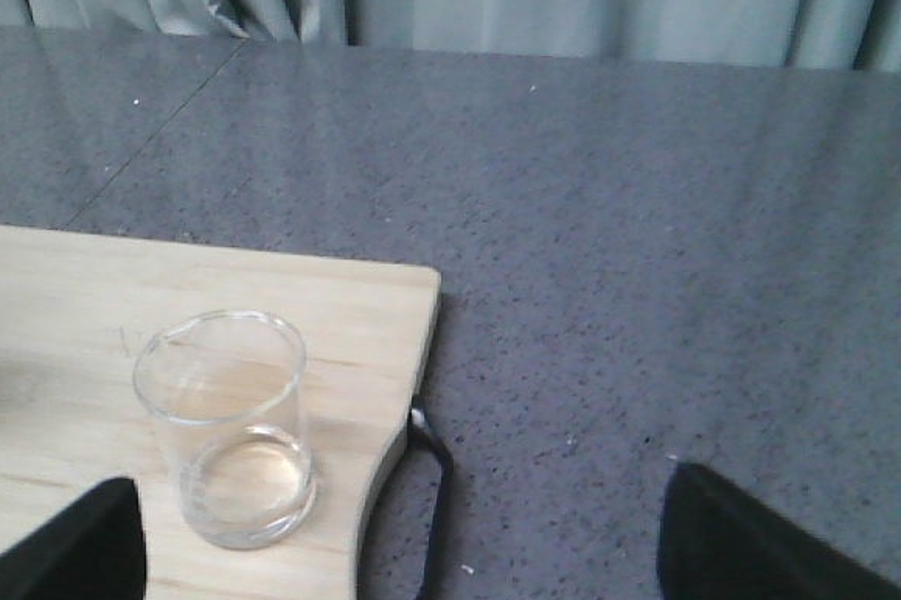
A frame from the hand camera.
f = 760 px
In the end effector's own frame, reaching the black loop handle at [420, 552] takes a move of 0.2 inches to the right, 3.8 inches down and 4.6 inches forward.
